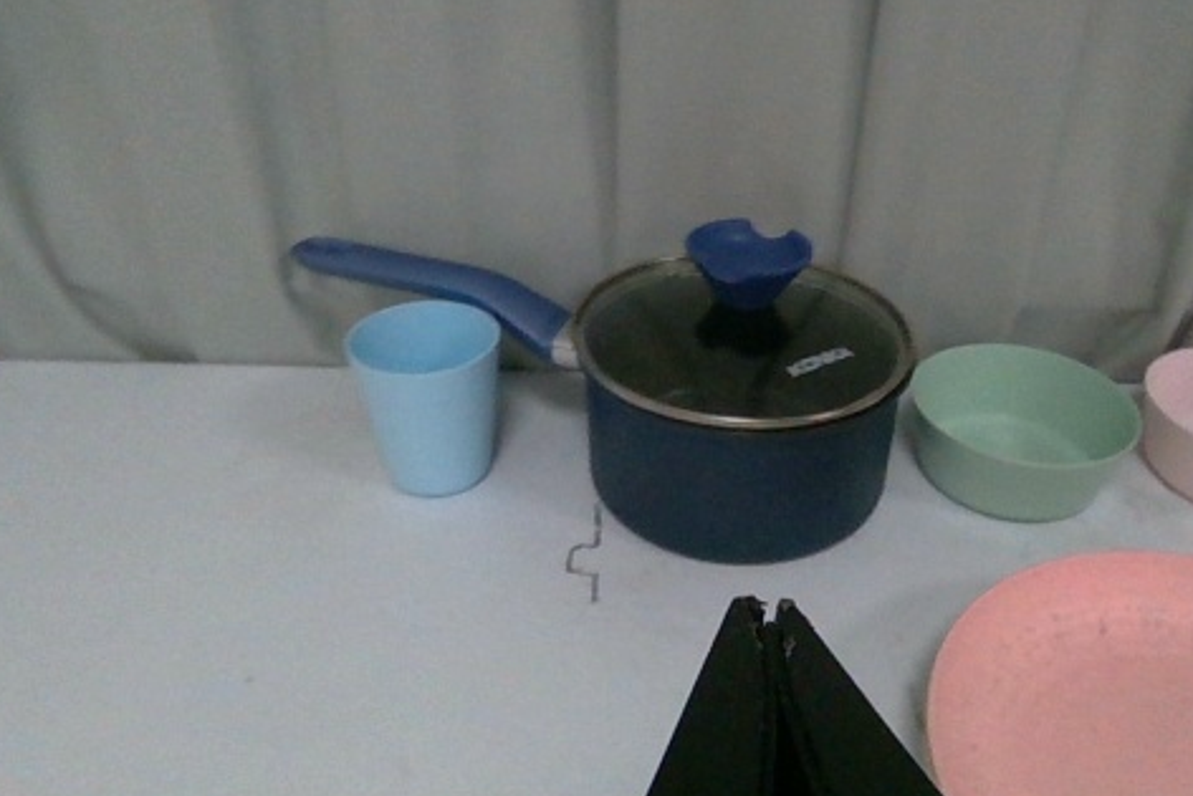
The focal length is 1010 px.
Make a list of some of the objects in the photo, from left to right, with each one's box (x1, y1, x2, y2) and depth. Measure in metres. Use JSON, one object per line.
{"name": "dark blue saucepan", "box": [293, 220, 915, 564], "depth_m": 0.485}
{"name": "light blue cup", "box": [344, 301, 500, 495], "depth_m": 0.545}
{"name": "green bowl", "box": [910, 344, 1142, 523], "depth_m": 0.585}

